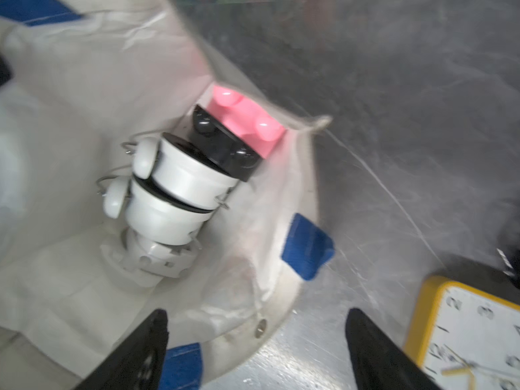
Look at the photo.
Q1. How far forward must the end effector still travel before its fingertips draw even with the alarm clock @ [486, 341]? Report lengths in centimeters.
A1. 7.2 centimeters.

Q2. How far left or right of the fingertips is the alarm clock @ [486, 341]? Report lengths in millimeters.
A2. Right by 226 millimeters.

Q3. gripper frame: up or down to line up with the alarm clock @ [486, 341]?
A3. Down.

